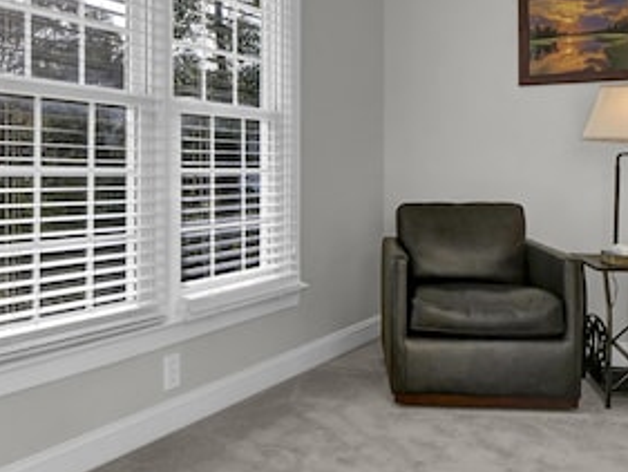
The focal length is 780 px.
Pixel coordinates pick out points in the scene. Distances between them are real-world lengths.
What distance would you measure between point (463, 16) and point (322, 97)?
103 centimetres

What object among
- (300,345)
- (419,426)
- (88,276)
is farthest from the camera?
(300,345)

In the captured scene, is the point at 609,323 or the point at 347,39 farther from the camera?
the point at 347,39

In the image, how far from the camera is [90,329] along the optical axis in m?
2.58

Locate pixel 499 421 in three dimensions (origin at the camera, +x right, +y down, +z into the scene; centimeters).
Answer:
(74, 73, 322)

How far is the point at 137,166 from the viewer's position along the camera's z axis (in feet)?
9.18

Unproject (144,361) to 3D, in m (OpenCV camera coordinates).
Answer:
(-0.62, 0.45, 2.89)

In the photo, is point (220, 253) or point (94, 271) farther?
point (220, 253)

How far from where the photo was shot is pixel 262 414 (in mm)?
3251

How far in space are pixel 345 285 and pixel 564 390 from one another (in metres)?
1.37

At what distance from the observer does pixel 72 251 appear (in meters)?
2.57

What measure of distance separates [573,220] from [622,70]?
2.67 ft

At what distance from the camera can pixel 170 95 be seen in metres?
2.89

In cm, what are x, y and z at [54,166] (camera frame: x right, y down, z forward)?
(-82, -22, 244)

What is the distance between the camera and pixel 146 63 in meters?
2.77

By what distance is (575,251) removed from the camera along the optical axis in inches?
166

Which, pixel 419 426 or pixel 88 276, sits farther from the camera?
pixel 419 426

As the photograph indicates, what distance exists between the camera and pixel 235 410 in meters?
3.30

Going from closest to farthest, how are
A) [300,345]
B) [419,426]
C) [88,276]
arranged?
[88,276]
[419,426]
[300,345]

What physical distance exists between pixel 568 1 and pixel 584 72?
392 millimetres

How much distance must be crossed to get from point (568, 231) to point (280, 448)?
2.14m

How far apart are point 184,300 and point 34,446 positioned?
0.78m

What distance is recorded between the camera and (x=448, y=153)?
4.48 meters
